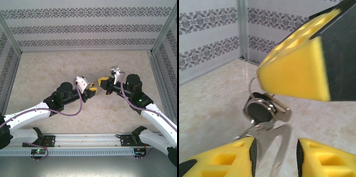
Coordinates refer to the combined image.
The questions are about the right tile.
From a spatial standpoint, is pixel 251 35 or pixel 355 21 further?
pixel 251 35

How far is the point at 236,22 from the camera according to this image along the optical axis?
2.501 feet

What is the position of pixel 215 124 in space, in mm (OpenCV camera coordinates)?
(-150, 105, 441)

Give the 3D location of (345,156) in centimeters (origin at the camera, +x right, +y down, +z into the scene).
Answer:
(3.5, 3.1, 6.5)

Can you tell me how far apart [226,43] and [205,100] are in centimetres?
34.9

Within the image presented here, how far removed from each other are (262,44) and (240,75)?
22.7cm

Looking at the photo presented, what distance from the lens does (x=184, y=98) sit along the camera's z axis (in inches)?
20.97

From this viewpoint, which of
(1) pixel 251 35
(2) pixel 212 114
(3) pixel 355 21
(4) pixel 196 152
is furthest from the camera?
(1) pixel 251 35

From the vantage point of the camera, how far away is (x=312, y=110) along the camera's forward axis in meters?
0.498

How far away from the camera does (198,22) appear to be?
0.603 m

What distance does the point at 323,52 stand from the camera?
0.072 metres

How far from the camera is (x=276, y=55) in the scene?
0.090 m

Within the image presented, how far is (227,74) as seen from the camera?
0.671 metres

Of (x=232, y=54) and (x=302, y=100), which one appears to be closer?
(x=302, y=100)

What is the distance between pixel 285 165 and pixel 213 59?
0.575m

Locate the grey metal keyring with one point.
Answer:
[259, 110]

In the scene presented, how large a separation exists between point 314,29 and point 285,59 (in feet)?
0.096

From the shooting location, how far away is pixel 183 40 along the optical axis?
0.580 metres
